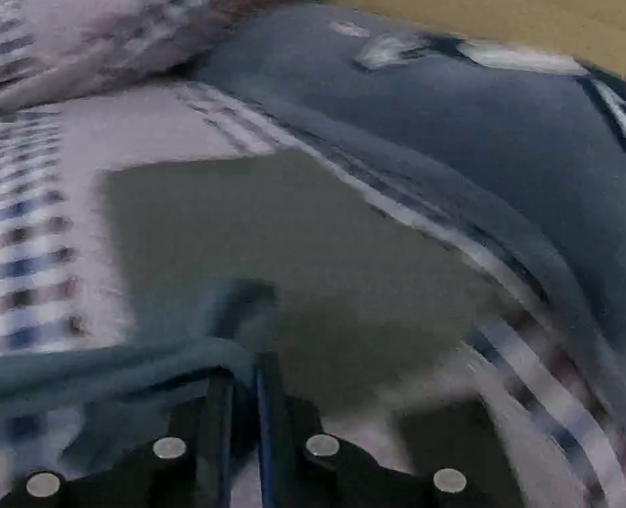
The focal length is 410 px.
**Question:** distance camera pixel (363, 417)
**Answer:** 8.9 inches.

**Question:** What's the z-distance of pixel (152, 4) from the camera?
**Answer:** 26.3 inches.

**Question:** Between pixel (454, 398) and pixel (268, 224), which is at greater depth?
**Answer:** Pixel (268, 224).

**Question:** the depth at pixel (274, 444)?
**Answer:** 3.2 inches.

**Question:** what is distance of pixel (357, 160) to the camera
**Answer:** 18.8 inches.

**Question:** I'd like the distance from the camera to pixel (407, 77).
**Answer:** 18.2 inches.

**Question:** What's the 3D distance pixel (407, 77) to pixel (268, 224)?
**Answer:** 10.5 inches.

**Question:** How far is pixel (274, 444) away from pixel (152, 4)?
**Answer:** 33.6 inches.

